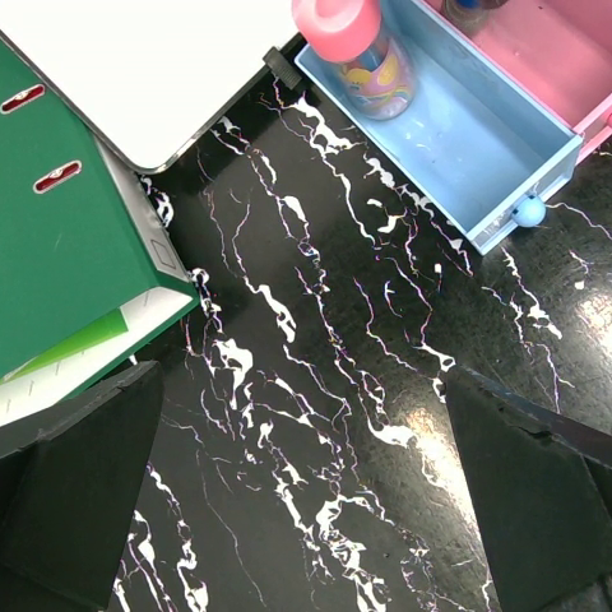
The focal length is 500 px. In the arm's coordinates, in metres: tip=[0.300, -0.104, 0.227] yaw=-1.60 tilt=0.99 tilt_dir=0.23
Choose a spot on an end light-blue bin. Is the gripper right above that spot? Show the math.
End light-blue bin: at (474, 153)
Going straight down, the gripper lands at: (418, 362)
Offset right in the picture ≈ 0.040 m
Offset up in the picture ≈ 0.143 m
Picture right, in the arm's axes = (cos(yaw), sin(yaw)) = (cos(-1.60), sin(-1.60)) = (-0.029, -1.000)
Picture up, in the arm's axes = (-sin(yaw), cos(yaw)) = (1.000, -0.029)
Move = offset right × picture right + offset up × picture up = 0.040 × (-0.029, -1.000) + 0.143 × (1.000, -0.029) = (0.142, -0.044) m
Target = tip + move = (0.300, -0.104) + (0.142, -0.044) = (0.442, -0.148) m
Length of the move = √(0.142² + (-0.044)²) = 0.149 m
Lined up (within 0.02 m)? 0.149 ≥ 0.02, so no
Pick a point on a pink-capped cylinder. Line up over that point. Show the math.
Pink-capped cylinder: at (353, 38)
Going straight down, the gripper lands at: (418, 362)
Offset right in the picture ≈ -0.015 m
Offset up in the picture ≈ 0.172 m
Picture right, in the arm's axes = (cos(yaw), sin(yaw)) = (cos(-1.60), sin(-1.60)) = (-0.029, -1.000)
Picture up, in the arm's axes = (-sin(yaw), cos(yaw)) = (1.000, -0.029)
Move = offset right × picture right + offset up × picture up = -0.015 × (-0.029, -1.000) + 0.172 × (1.000, -0.029) = (0.172, 0.010) m
Target = tip + move = (0.300, -0.104) + (0.172, 0.010) = (0.472, -0.094) m
Length of the move = √(0.172² + 0.010²) = 0.172 m
Lined up before moving (within 0.02 m)? 0.172 ≥ 0.02, so no
